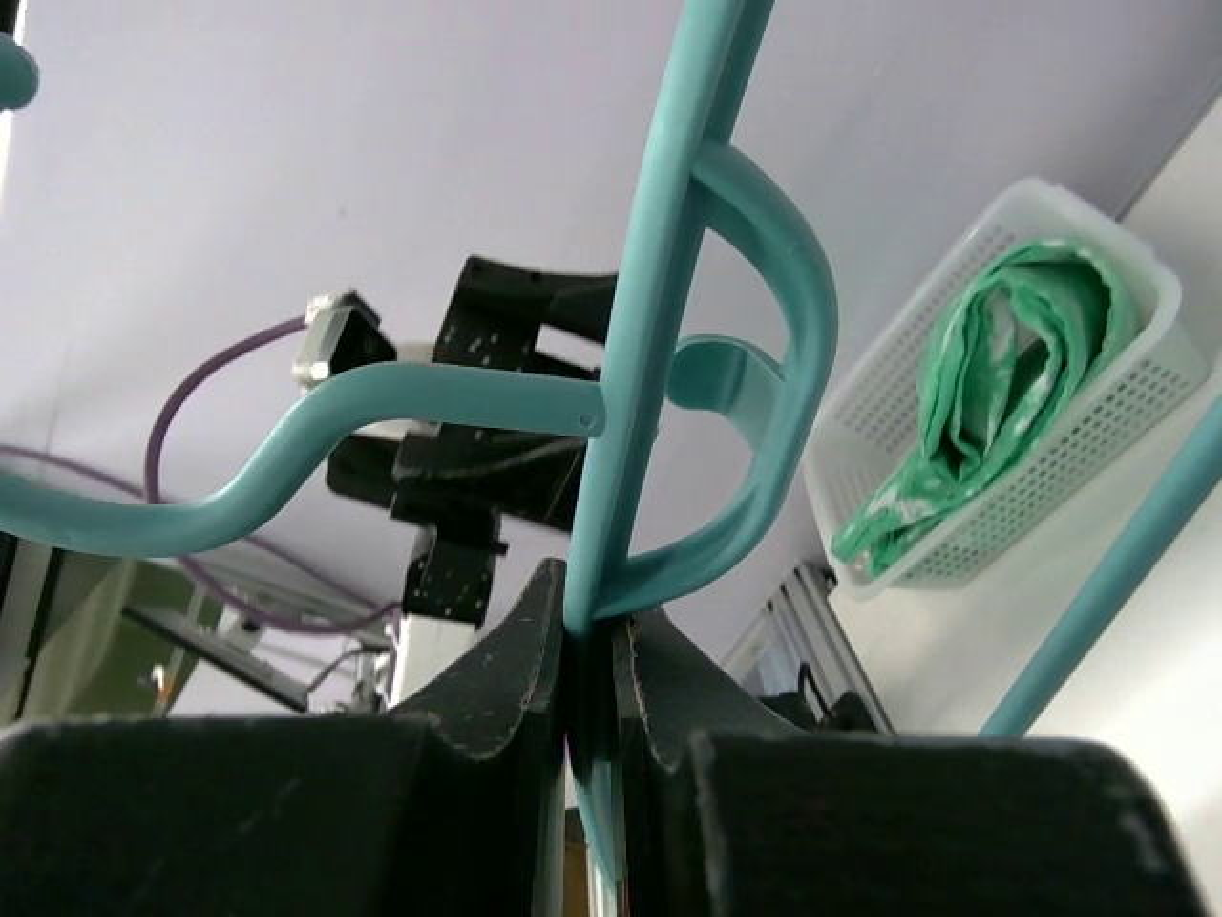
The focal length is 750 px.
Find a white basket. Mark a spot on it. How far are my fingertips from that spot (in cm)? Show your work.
Where the fingertips would meet: pixel (592, 566), depth ≈ 14.9 cm
White basket: pixel (863, 434), depth ≈ 83.3 cm
Forward = object depth - fingertip depth = 83.3 - 14.9 = 68.4 cm
Right of the fingertips ≈ 28.6 cm
Down from the fingertips ≈ -5.4 cm
Straight-line distance = √(forward² + right² + down²) = √(68.4² + 28.6² + (-5.4)²) = 74.3 cm
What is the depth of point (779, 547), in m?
0.94
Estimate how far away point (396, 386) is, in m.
0.10
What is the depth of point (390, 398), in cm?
9.8
